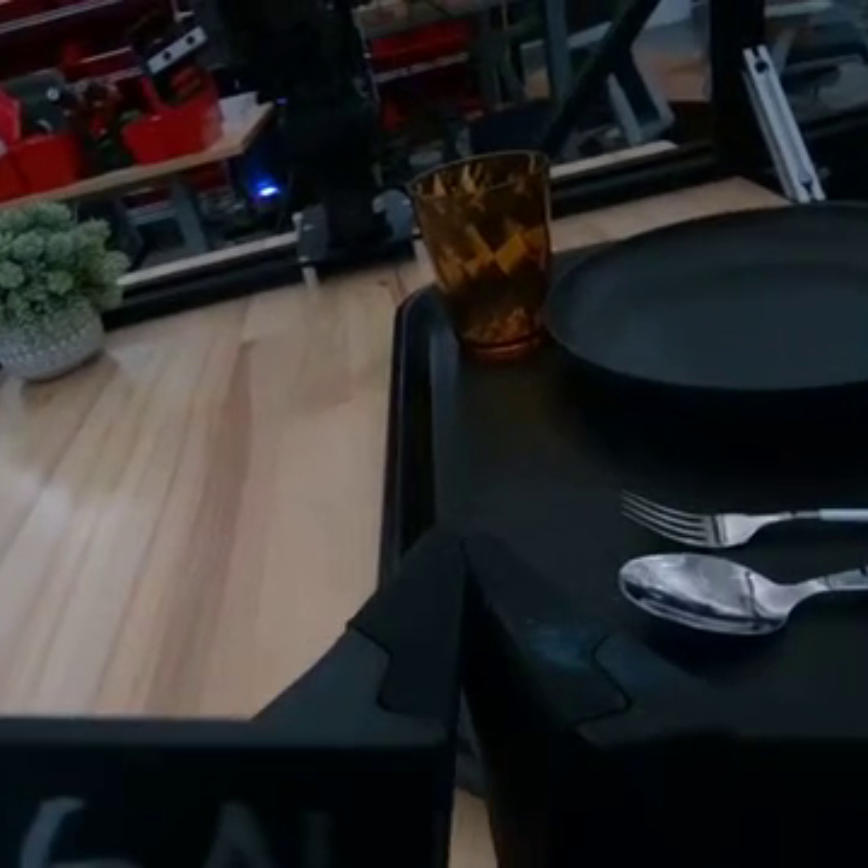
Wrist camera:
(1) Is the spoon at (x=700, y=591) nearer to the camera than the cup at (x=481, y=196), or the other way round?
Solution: the spoon
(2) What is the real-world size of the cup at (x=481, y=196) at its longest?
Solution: 0.132 metres
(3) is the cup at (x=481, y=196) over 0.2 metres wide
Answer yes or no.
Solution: no
